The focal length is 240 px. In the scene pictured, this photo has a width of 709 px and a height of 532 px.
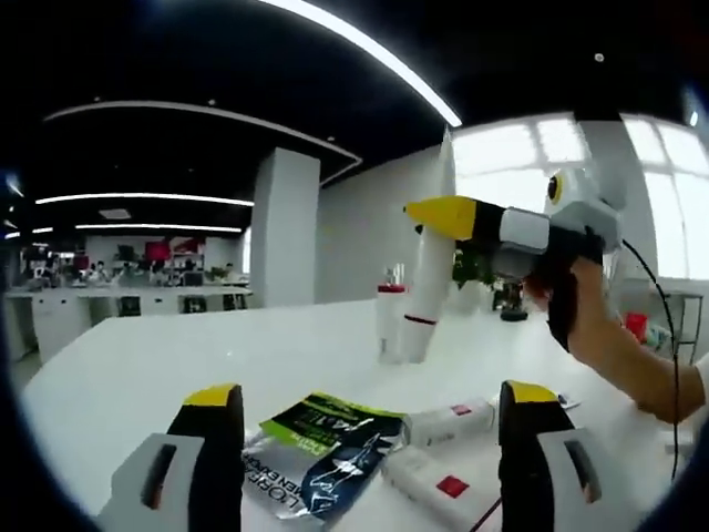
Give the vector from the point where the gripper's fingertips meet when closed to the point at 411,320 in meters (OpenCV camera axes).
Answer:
(0.036, -0.020, 0.047)

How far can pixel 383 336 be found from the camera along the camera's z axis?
14.76 inches

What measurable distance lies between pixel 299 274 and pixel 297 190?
3.574 feet

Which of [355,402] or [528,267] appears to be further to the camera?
[355,402]

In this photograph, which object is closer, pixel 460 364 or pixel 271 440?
pixel 271 440

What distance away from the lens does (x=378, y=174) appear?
3.190 m

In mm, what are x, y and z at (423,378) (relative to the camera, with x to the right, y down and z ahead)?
(82, 142, 309)

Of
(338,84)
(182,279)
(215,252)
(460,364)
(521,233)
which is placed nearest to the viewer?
(521,233)

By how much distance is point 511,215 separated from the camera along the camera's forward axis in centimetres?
12.2

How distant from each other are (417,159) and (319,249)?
7.662 ft

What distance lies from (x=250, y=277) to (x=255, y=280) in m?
0.178

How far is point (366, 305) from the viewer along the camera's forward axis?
1.149 m

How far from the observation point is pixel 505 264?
0.140 m

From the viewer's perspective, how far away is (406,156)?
2818mm

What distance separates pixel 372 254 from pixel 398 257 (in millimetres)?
452

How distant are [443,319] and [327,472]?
67.8 cm

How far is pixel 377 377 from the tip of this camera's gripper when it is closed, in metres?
0.213

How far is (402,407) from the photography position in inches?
9.11

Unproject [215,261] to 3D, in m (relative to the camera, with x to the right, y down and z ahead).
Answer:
(-3.416, -0.418, 4.507)

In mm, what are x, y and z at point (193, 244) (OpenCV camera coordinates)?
(-4015, -814, 4312)

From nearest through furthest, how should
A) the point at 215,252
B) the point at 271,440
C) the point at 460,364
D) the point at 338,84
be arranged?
the point at 271,440 < the point at 460,364 < the point at 338,84 < the point at 215,252

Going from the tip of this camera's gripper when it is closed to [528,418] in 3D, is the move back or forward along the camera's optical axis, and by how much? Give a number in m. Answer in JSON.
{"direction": "back", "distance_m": 0.066}

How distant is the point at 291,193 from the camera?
8.946ft

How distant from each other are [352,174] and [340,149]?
796 millimetres

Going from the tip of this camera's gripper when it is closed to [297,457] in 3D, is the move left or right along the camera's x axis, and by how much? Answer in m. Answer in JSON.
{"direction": "left", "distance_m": 0.052}

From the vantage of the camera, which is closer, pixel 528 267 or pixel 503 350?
pixel 528 267

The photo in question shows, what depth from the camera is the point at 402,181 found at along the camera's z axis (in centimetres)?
287.9
